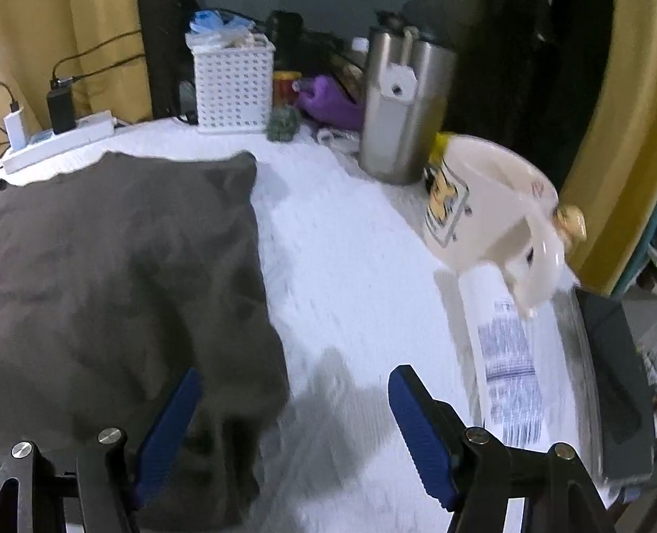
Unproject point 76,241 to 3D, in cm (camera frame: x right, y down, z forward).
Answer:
(-19.6, -2.4, 19.9)

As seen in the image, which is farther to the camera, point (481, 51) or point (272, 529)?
point (481, 51)

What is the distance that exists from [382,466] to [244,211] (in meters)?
0.19

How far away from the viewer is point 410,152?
0.942 ft

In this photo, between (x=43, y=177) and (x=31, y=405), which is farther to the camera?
(x=43, y=177)

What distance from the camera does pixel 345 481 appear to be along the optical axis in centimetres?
12.5

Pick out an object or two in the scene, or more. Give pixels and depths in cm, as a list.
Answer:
- cream mug [480, 204]: 20.0 cm
- white tube [507, 347]: 16.0 cm

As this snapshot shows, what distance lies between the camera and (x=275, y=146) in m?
0.36

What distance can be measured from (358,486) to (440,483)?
0.266ft

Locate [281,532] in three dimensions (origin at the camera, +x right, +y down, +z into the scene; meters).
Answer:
(-0.016, 0.111, 0.102)

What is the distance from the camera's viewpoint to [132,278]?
0.551 ft

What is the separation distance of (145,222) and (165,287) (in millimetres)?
68

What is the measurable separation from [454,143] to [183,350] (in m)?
0.24

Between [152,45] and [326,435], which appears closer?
[326,435]

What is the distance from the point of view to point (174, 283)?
0.17m

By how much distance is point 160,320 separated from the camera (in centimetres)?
15.6

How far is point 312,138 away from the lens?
382mm

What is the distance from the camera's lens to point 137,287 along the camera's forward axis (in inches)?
6.47
